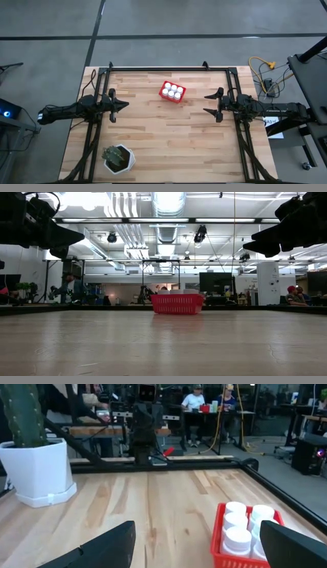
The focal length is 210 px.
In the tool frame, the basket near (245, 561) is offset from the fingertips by 0.07 m right, 0.12 m down and 0.13 m forward.
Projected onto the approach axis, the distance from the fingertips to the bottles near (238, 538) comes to 0.15 m.
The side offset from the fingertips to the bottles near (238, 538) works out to 0.06 m right.
